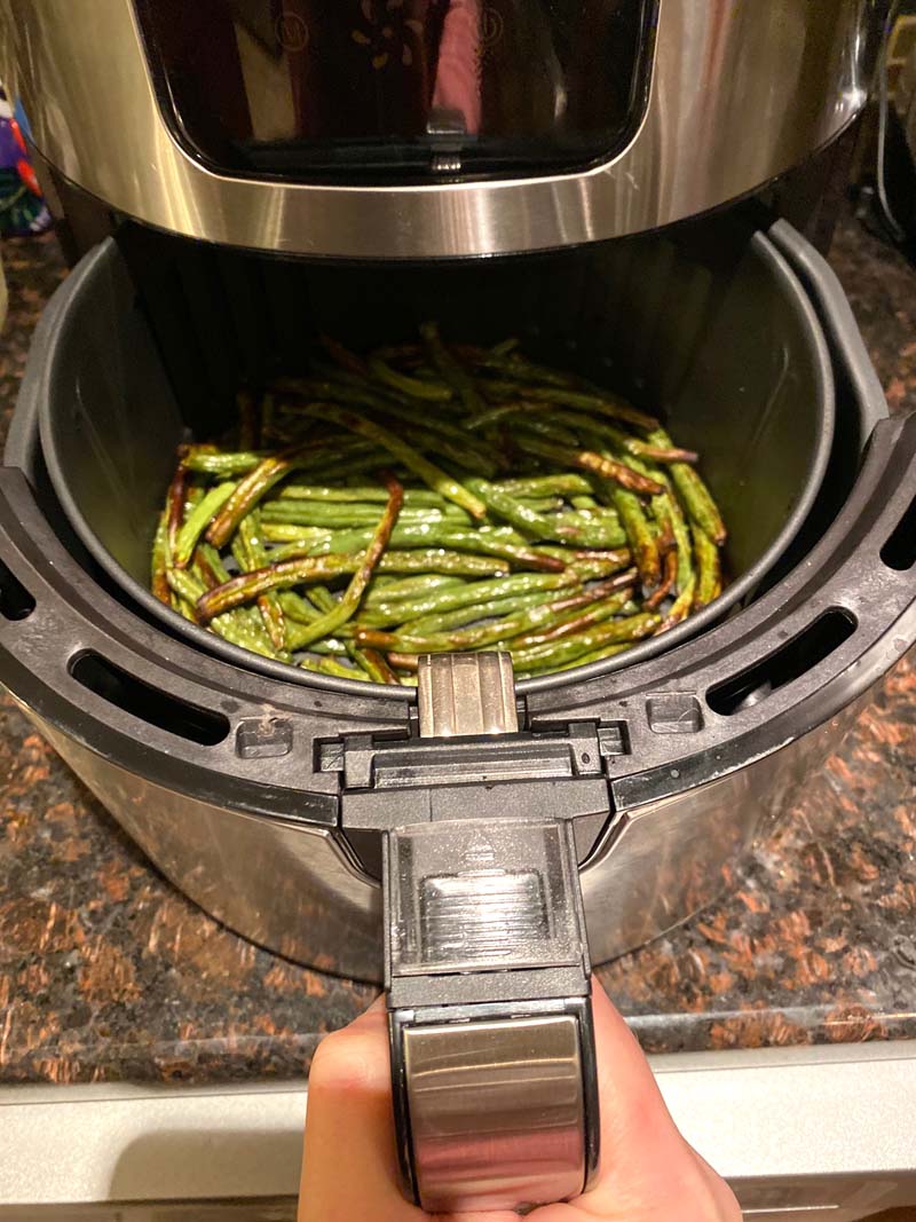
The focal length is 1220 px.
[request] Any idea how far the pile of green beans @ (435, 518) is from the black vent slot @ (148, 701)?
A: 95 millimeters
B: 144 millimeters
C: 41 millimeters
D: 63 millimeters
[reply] B: 144 millimeters
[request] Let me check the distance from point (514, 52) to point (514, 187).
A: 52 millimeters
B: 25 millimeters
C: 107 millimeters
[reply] B: 25 millimeters
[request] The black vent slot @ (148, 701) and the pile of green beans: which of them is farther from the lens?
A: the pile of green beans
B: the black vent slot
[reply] A: the pile of green beans
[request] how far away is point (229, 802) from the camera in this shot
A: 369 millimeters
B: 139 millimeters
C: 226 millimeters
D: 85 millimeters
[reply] C: 226 millimeters
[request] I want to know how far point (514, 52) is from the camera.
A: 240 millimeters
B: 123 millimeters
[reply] A: 240 millimeters
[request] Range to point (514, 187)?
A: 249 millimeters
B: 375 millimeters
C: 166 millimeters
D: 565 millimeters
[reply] A: 249 millimeters
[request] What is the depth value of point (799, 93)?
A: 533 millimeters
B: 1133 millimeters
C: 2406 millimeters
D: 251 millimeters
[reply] D: 251 millimeters
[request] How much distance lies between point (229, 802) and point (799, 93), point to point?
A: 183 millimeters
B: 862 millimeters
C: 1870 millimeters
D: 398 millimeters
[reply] A: 183 millimeters
